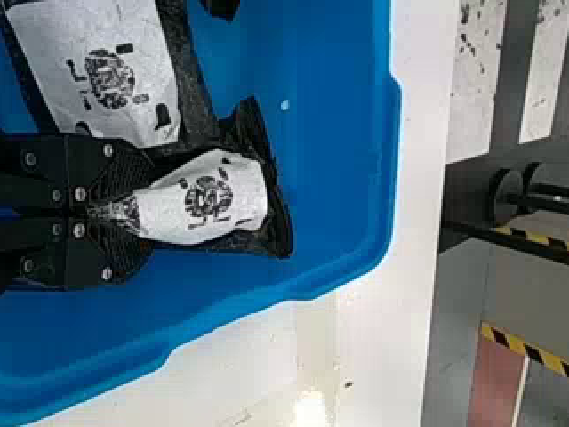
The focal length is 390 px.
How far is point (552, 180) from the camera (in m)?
2.556
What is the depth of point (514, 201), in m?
2.103
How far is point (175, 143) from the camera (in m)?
0.189
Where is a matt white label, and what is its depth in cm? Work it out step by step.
Position in the image: (91, 40)
Opposite edges: (38, 82), (170, 63)
Apparent size = √((170 - 38)² + (82 - 63)²) = 133 px
Real size ≈ 5.6 cm
Distance from the camera = focal length × real size / apparent size = 390 × 5.6 / 133 = 16.4 cm
